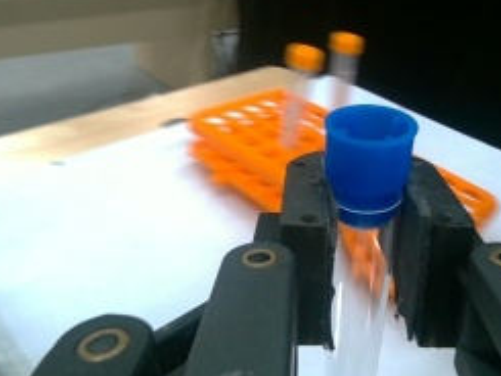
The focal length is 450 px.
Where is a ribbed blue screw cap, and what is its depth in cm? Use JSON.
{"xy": [369, 129], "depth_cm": 9.8}
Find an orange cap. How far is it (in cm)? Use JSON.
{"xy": [344, 43], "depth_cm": 35.9}
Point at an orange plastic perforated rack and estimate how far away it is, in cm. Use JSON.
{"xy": [242, 156], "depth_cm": 34.7}
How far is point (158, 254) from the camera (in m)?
0.309
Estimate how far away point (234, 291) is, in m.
0.064
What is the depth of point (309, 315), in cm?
8.3
